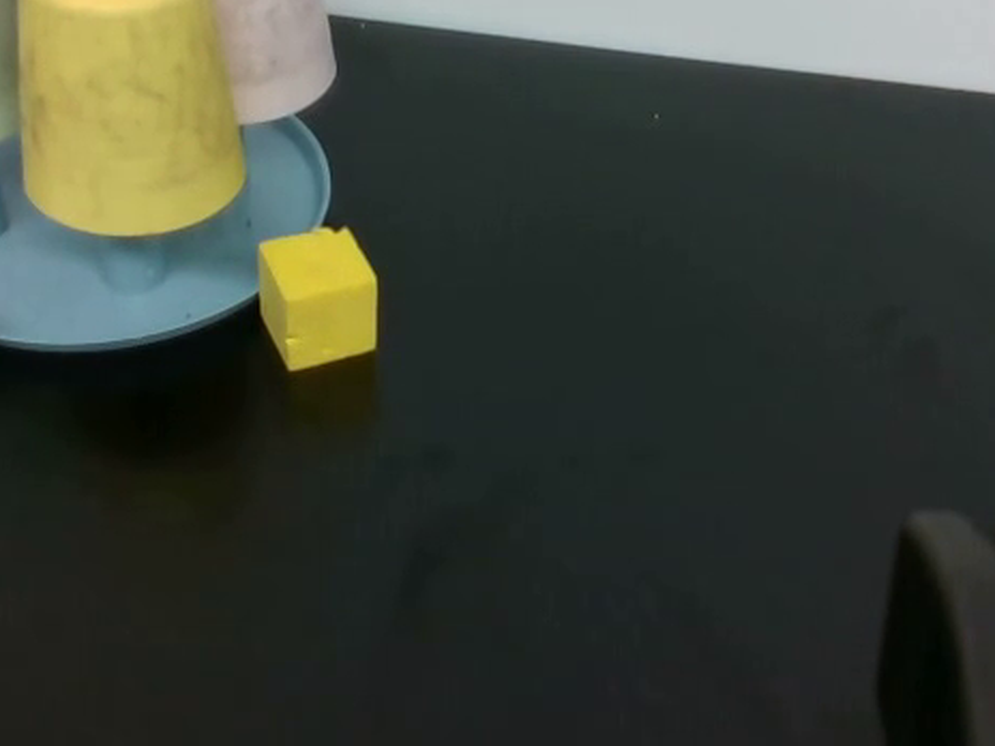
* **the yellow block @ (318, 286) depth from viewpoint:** 43.3 cm
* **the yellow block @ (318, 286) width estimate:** 4.1 cm
